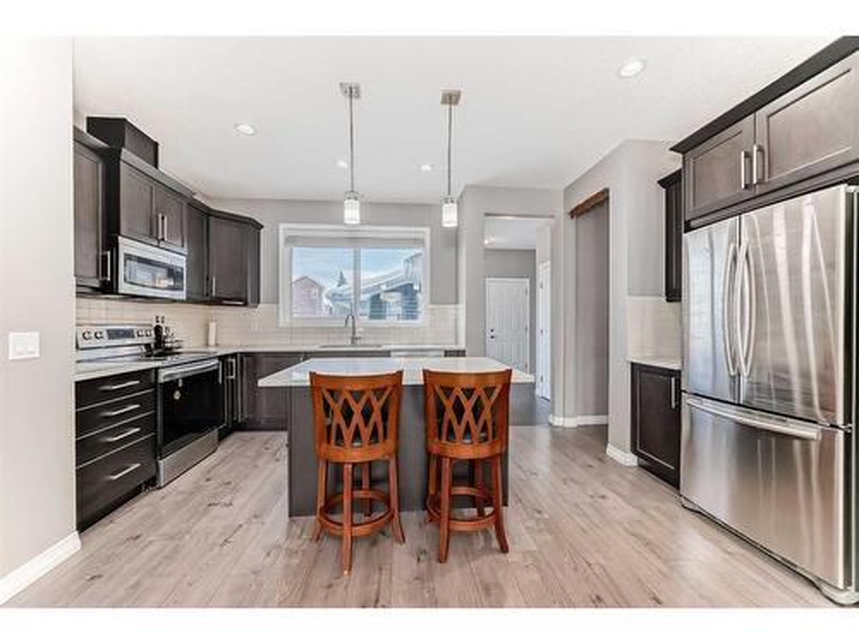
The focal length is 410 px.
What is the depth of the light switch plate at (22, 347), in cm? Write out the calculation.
Endpoints: (7, 346), (40, 346)
Actual size: about 14.6 cm
Apparent size = 40 - 7 = 33 px
Distance = focal length * actual size / apparent size = 410 * 14.6 / 33 = 181.4 cm
